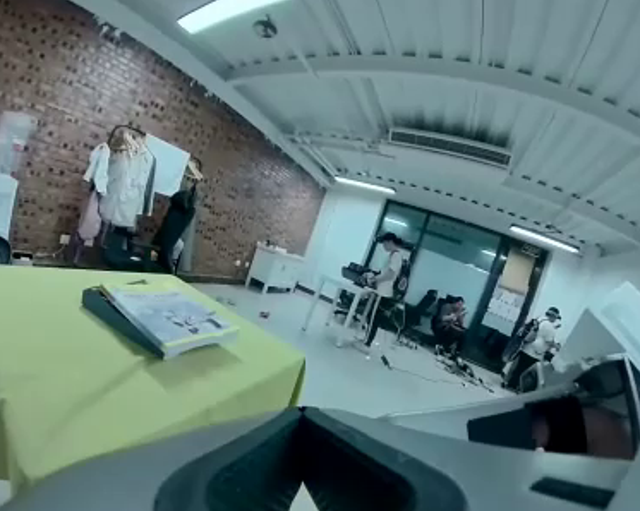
Operator: Compute the depth of point 450,204 in camera coordinates. Use m.
Robot: 5.03 metres
Operator: In this picture, how far from the camera is point 316,175 in m?
Robot: 5.51 metres
Operator: Find a light cover. Give the pixel, then the depth in m.
Robot: 172,316, 0.45 metres
